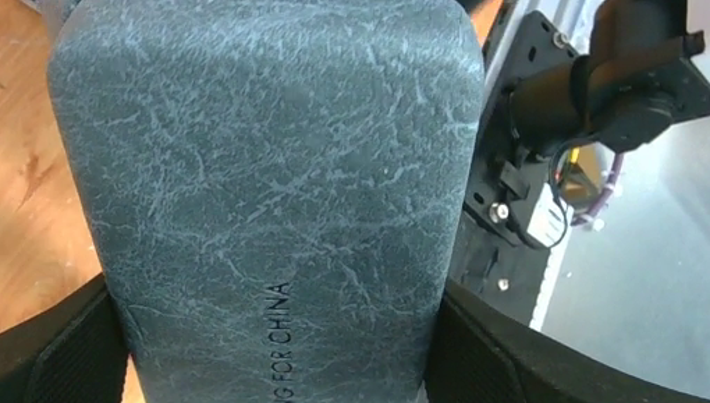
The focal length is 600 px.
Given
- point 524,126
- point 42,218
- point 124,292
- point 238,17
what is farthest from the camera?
point 524,126

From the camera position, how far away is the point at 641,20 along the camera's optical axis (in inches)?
14.91

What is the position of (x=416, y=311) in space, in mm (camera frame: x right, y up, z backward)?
(11, -20, -110)

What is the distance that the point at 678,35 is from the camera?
35.9 centimetres

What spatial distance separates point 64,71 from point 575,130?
0.404m

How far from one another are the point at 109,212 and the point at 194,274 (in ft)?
0.060

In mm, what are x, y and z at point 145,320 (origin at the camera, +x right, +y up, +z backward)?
(-39, -22, -109)

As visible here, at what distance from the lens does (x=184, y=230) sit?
0.095 meters

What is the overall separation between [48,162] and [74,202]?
0.023 metres

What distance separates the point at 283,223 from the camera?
95mm

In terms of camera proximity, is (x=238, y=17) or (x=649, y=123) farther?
(x=649, y=123)

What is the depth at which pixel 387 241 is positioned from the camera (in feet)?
0.321

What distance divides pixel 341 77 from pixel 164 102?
2.4cm

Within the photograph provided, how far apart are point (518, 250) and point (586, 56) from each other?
5.60 inches

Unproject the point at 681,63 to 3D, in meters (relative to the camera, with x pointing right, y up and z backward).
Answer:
(0.178, 0.076, -0.353)

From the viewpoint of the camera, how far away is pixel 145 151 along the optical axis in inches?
3.31

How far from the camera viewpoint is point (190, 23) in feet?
0.251

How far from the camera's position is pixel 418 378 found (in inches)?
4.84

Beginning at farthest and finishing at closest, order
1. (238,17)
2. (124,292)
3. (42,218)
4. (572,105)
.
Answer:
(572,105) → (42,218) → (124,292) → (238,17)

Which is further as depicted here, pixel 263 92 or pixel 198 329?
pixel 198 329

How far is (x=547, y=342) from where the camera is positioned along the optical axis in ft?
0.327

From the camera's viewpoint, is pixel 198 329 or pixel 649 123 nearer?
pixel 198 329

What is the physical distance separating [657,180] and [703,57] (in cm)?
27.2
